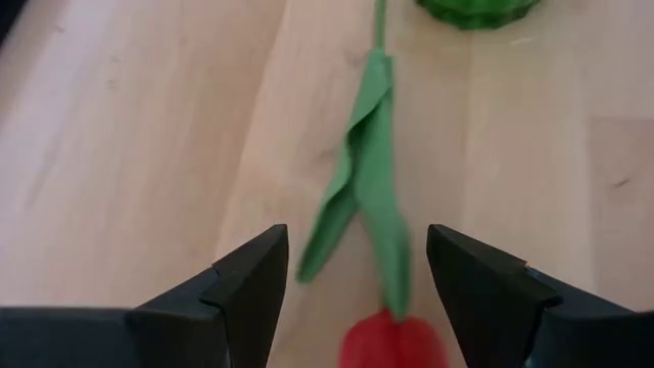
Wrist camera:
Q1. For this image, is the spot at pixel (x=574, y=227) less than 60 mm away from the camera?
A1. no

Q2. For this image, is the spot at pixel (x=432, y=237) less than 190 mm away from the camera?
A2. yes

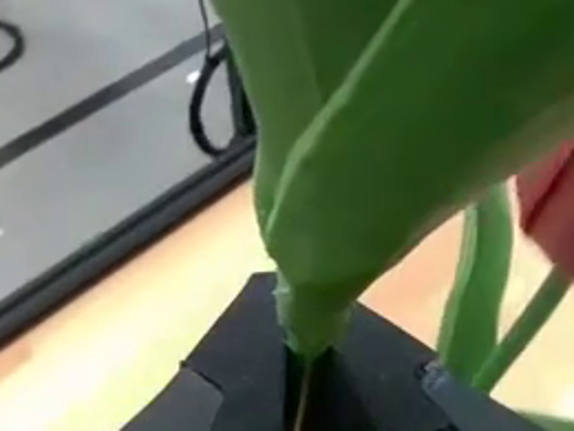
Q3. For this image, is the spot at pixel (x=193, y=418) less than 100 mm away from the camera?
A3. yes

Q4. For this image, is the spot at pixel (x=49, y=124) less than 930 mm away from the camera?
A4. no

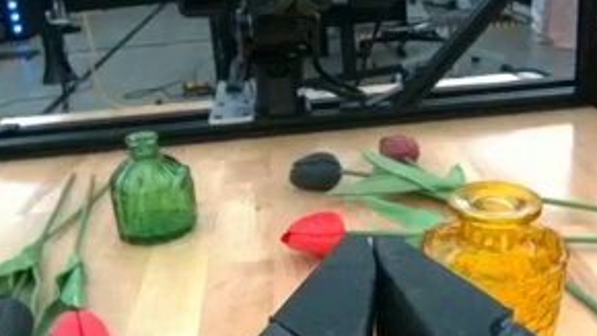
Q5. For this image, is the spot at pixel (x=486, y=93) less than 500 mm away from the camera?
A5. no

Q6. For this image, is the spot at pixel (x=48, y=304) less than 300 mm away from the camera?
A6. no

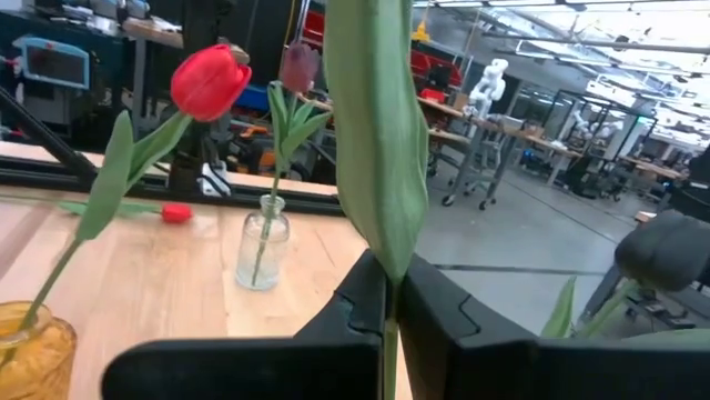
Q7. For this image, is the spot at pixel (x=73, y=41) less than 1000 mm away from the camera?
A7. no

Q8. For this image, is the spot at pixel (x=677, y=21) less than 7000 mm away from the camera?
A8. yes

